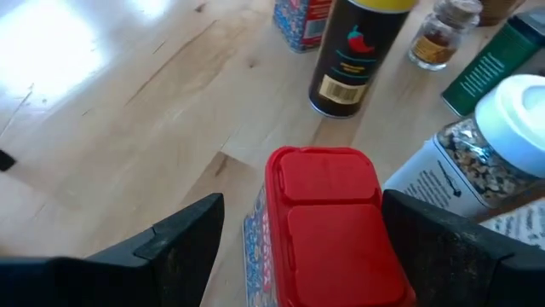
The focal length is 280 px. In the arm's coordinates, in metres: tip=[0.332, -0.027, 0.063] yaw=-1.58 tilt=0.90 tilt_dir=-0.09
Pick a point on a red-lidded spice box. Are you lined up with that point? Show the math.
Red-lidded spice box: at (328, 223)
Where the gripper would land if lowered vertically: (299, 204)
Gap right in the picture ≈ 0.008 m
Gap up in the picture ≈ -0.011 m
Picture right, in the arm's axes = (cos(yaw), sin(yaw)) = (cos(-1.58), sin(-1.58)) = (-0.009, -1.000)
Picture up, in the arm's axes = (-sin(yaw), cos(yaw)) = (1.000, -0.009)
Move = gap right × picture right + gap up × picture up = 0.008 × (-0.009, -1.000) + (-0.011) × (1.000, -0.009) = (-0.011, -0.008) m
Target = tip + move = (0.332, -0.027) + (-0.011, -0.008) = (0.321, -0.035) m
Distance to move = √((-0.011)² + (-0.008)²) = 0.014 m
Lined up (within 0.02 m)? 0.014 < 0.02, so yes
